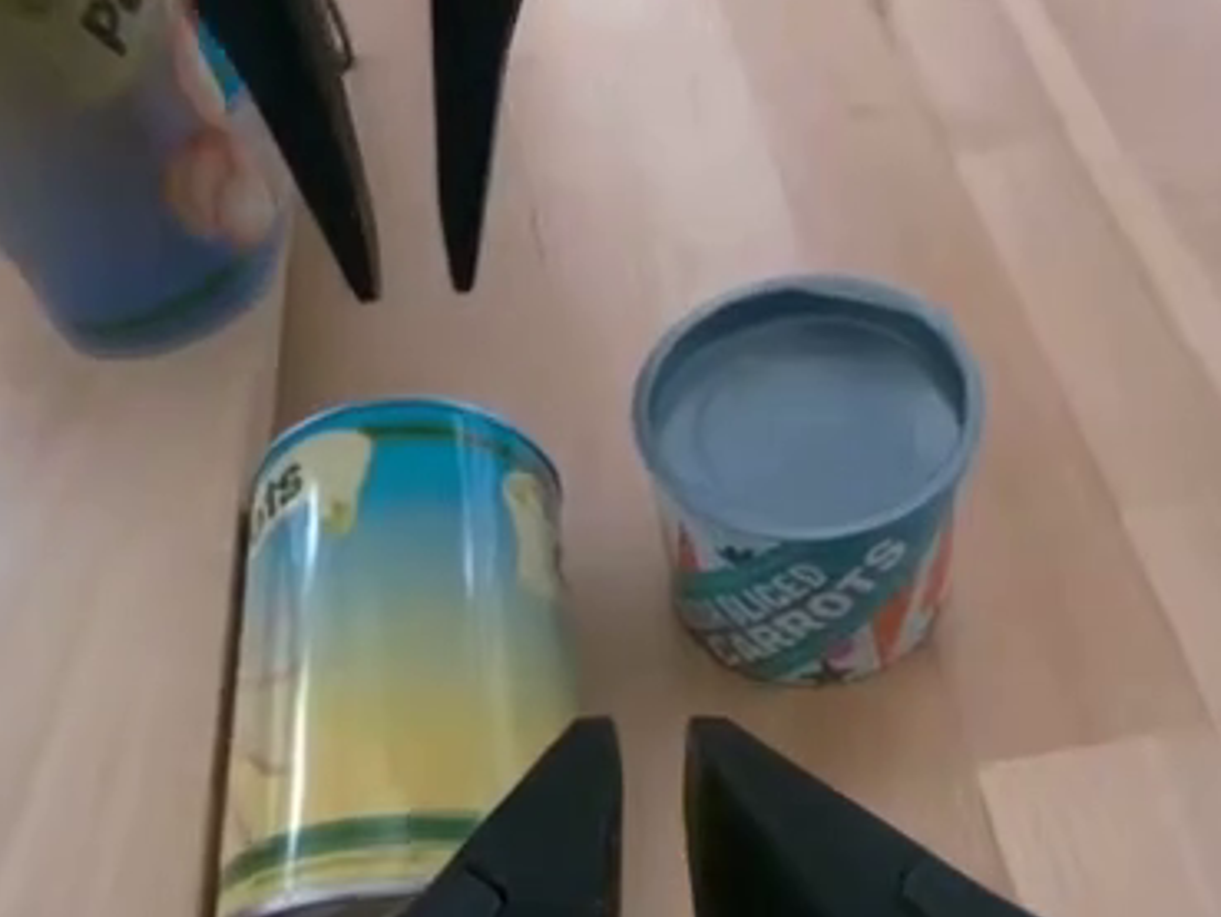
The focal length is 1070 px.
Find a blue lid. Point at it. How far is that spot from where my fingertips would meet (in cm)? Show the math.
Where the fingertips would meet: pixel (675, 774), depth ≈ 10.9 cm
Blue lid: pixel (809, 392), depth ≈ 21.1 cm
Forward = object depth − fingertip depth = 21.1 − 10.9 = 10.2 cm
Right of the fingertips ≈ 3.7 cm
Down from the fingertips ≈ -5.8 cm
Distance = √(forward² + right² + down²) = √(10.2² + 3.7² + (-5.8)²) = 12.3 cm
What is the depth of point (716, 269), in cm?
30.7
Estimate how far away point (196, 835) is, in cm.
19.1
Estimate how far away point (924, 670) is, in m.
0.230
